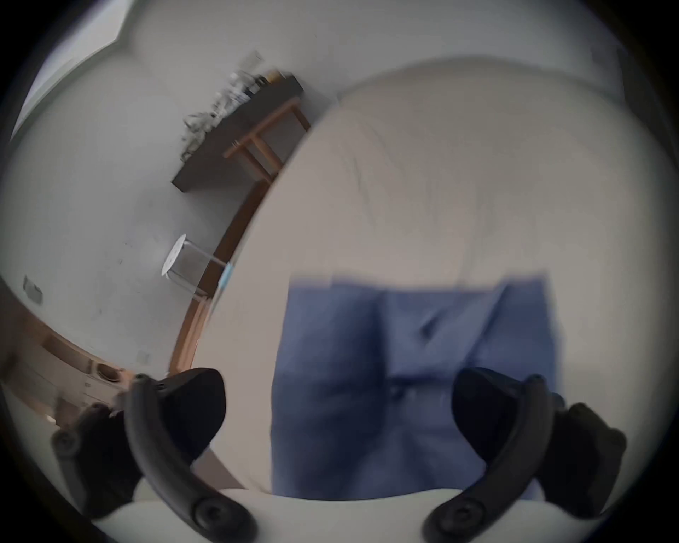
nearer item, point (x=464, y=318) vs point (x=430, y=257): Point (x=464, y=318)
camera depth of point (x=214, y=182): 136.2cm
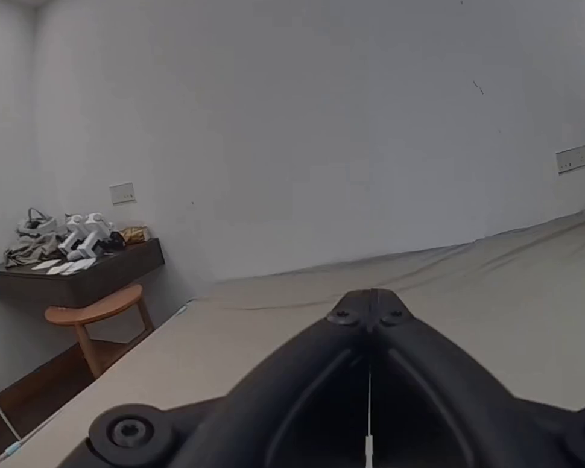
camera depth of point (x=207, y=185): 157.4cm
